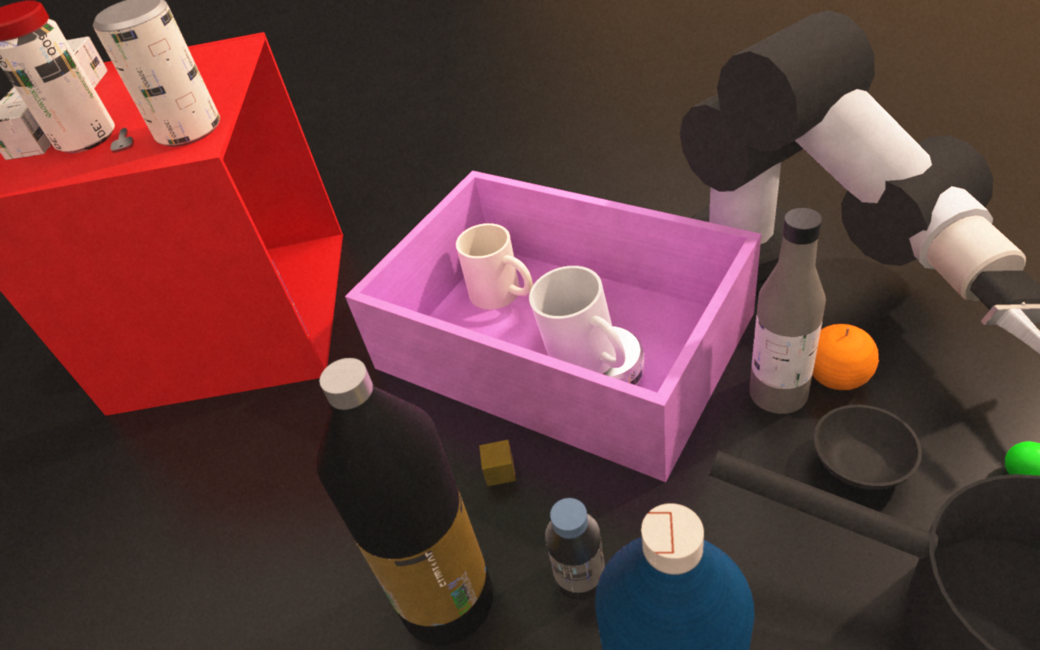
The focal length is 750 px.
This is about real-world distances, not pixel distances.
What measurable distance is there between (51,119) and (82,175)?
64 mm

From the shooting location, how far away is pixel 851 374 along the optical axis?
759mm

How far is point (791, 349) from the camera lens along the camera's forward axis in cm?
72.1

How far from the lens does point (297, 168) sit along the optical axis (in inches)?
41.03

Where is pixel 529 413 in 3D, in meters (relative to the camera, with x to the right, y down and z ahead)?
(0.010, 0.094, 0.801)

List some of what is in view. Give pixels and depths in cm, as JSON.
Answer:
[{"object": "cube", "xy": [497, 462], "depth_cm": 76.0}, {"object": "mug", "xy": [493, 270], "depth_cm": 92.0}]

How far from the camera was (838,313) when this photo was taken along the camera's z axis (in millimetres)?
877

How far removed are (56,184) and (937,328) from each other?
0.92 metres

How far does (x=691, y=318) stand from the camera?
2.957 feet

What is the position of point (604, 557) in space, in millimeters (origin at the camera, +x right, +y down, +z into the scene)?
(79, 217, 702)

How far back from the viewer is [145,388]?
90.8 cm

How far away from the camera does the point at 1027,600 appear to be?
2.024 feet

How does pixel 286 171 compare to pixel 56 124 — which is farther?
pixel 286 171

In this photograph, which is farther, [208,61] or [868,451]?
[208,61]

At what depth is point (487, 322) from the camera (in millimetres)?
947

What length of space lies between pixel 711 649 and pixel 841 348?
0.46 meters

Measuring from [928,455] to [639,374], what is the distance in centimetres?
29.1

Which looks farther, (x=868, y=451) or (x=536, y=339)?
(x=536, y=339)
